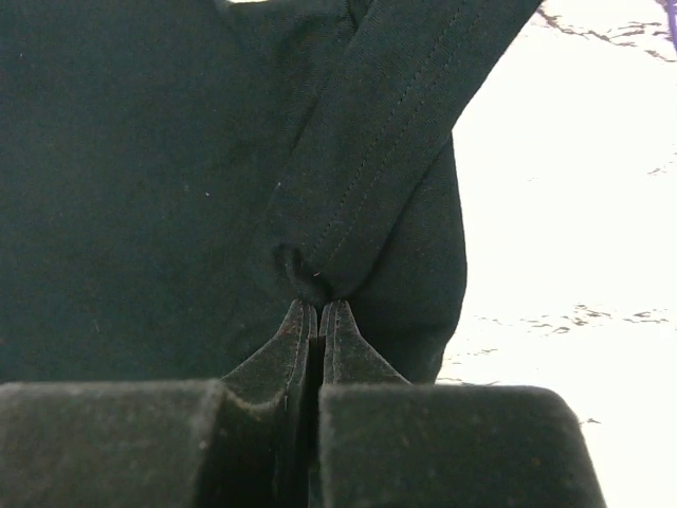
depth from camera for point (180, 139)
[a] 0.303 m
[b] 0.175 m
[b]
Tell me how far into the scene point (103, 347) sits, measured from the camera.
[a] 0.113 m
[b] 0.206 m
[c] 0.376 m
[b]
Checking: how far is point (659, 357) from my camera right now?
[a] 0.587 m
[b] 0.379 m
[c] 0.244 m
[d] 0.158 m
[d]
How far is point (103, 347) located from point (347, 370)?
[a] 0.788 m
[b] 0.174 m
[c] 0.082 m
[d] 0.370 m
[b]
